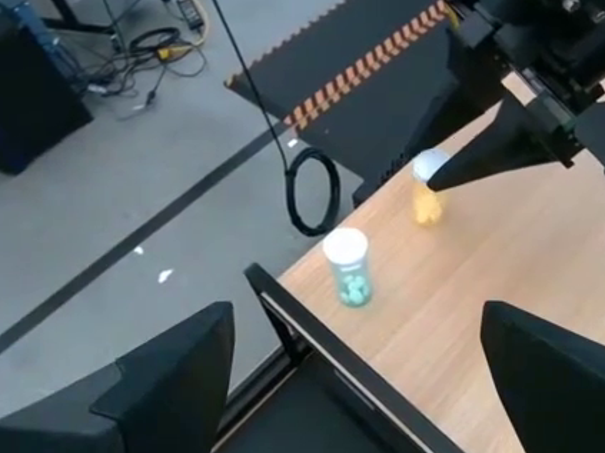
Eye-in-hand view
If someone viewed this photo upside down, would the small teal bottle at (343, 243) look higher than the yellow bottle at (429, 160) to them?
yes
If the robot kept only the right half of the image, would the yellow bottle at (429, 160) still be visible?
yes
